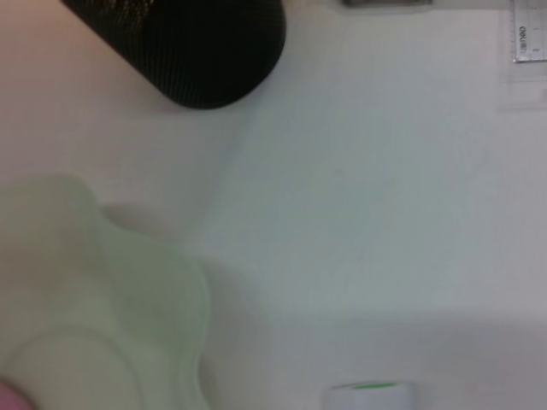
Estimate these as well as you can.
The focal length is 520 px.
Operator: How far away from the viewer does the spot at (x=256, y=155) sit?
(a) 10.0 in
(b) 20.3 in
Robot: a
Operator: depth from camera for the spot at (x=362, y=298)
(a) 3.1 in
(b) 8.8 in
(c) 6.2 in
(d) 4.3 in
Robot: b
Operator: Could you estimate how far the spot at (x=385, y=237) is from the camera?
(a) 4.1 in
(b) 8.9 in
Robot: b
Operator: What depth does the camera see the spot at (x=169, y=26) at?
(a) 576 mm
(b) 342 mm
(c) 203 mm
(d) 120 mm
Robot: c
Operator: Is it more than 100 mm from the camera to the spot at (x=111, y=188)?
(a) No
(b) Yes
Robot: b
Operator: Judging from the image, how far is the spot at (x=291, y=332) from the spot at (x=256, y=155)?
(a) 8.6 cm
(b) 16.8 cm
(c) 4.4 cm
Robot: a
